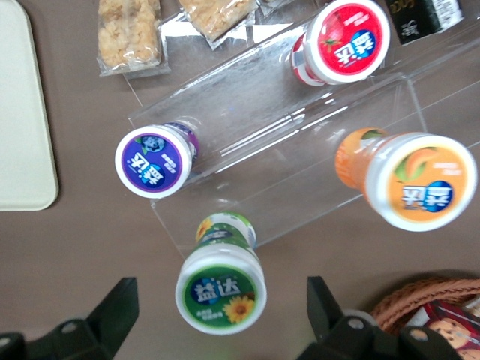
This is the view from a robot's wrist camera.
Q: Looking at this frame, should the TCP go left to align with the cream tray located at x=22, y=112? (Y/N)
A: Y
Q: In the gripper frame, how far must I translate up or down so I'm aligned with the cream tray located at x=22, y=112?
A: up by 113mm
Q: How should I move — left/right, up/down — so the gripper aims at the green gum located at x=220, y=288?
A: left by 3mm, down by 12mm
Q: Is the gripper going to be short of the cream tray located at x=22, y=112 even after moving 400mm in the direction it points? (Y/N)
A: N
